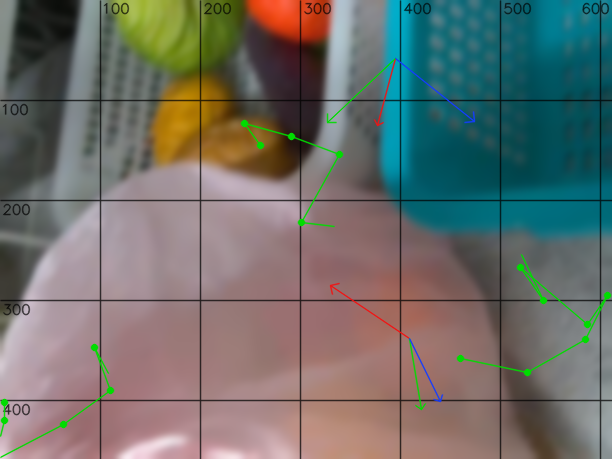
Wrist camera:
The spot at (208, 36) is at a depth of 411 mm.
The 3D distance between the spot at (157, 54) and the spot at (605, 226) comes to 339 mm.
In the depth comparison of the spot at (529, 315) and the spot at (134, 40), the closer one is the spot at (529, 315).
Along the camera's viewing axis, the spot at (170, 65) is 417 mm out.
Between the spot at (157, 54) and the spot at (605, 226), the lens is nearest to the spot at (605, 226).
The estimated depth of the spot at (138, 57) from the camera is 456 mm.
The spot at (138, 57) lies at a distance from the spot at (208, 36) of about 79 mm.
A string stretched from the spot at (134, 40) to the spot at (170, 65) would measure 28 mm.
